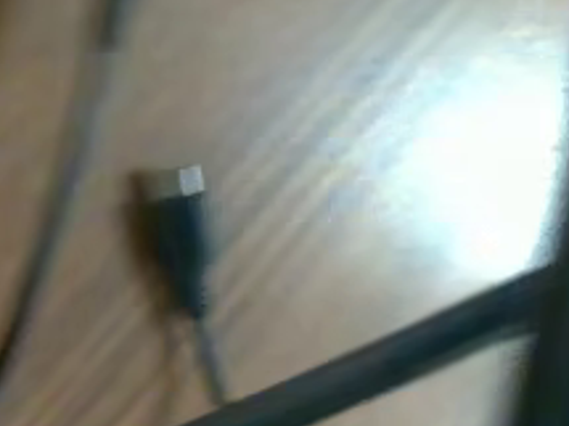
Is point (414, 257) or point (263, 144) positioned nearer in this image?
point (263, 144)

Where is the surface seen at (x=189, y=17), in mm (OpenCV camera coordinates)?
(-33, -68, 300)

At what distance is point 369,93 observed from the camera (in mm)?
331

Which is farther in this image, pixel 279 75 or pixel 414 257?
pixel 414 257

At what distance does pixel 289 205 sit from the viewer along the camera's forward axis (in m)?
0.318

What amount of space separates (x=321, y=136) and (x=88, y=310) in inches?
4.14

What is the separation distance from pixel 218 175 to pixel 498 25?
141mm

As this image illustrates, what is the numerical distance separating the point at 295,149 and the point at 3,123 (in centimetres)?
10.2

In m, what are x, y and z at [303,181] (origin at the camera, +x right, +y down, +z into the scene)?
(0.007, -0.012, 0.320)

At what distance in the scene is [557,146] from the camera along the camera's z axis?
37.2 cm

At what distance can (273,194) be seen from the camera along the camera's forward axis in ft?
1.034

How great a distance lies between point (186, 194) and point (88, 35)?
0.204 feet

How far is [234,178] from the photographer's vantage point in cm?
30.8

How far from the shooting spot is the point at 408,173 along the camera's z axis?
13.37 inches

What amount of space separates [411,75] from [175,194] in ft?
0.353

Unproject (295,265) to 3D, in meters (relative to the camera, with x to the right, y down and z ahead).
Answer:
(0.004, 0.019, 0.320)

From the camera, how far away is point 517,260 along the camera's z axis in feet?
1.196

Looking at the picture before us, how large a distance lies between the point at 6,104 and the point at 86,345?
8.2cm

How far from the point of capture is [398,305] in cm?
34.0

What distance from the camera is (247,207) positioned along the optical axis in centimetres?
31.1
